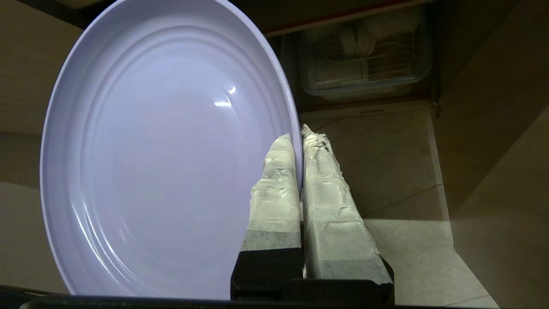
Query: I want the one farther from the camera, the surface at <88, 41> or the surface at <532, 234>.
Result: surface at <532, 234>
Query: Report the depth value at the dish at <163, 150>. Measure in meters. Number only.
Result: 0.179
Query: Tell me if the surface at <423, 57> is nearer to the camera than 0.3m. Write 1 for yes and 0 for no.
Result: 0
